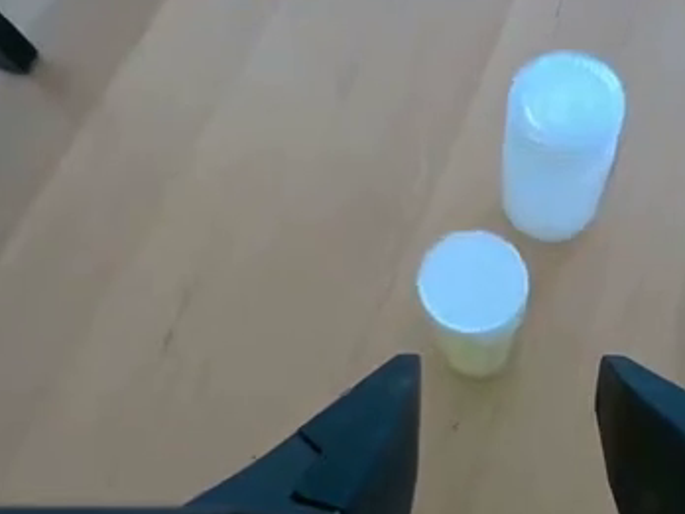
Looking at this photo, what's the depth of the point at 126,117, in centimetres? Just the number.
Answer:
27.0
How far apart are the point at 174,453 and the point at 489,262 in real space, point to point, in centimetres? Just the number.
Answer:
12.4
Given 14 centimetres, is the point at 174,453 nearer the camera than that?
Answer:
no
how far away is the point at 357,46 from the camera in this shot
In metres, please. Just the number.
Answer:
0.263
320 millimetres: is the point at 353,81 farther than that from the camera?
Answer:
no
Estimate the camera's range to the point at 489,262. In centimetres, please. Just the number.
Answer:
15.2
